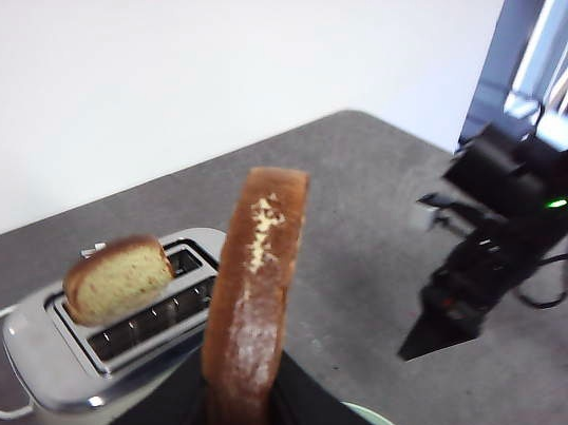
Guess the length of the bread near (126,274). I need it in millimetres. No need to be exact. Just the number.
105
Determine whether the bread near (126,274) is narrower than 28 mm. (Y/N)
N
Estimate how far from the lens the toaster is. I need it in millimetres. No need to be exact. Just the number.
405
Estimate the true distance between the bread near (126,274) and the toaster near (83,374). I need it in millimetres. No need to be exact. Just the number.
100
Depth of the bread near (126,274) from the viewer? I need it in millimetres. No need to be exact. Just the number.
458
